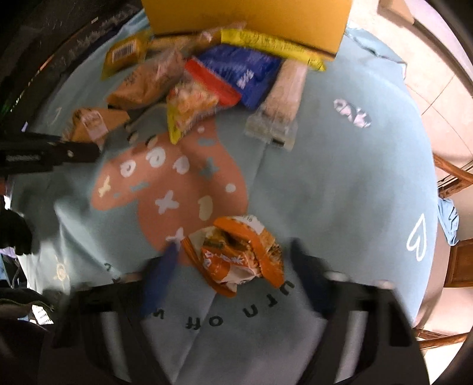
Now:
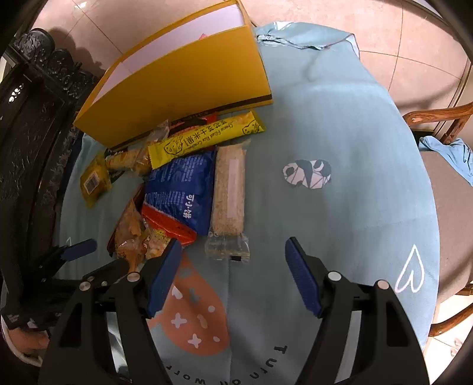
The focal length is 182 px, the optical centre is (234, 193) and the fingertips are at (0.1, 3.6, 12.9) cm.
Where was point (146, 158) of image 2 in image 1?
[211, 38]
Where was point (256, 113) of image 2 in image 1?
[320, 58]
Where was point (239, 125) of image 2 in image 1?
[307, 56]
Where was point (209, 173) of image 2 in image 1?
[270, 71]
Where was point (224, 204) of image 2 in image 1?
[286, 89]
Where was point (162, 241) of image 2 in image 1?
[200, 92]
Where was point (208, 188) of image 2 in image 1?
[266, 79]
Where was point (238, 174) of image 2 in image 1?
[302, 79]
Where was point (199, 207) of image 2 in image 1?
[253, 88]
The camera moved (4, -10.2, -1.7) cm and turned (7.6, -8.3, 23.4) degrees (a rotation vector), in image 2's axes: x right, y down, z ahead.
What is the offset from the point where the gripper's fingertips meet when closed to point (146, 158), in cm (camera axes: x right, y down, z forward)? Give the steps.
In image 1: (211, 38)
Lens distortion: too large to triangulate
Depth: about 20.6 cm
Right of the camera: about -10.9 cm
Down from the camera: about -4.4 cm
From the fingertips = (right, down, depth) - fingertips = (-10.9, -4.4, 20.6) - (0.1, 3.6, 12.9) = (-11.0, -8.0, 7.7) cm
Would closing now pinch that exact spot? no
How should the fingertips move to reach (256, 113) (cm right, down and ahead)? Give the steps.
In image 1: (320, 58)
Lens distortion: too large to triangulate
Depth: about 20.8 cm
Right of the camera: about 2.7 cm
Down from the camera: about -9.8 cm
From the fingertips = (right, down, depth) - fingertips = (2.7, -9.8, 20.8) - (0.1, 3.6, 12.9) = (2.6, -13.4, 7.9) cm
Would closing now pinch that exact spot? no
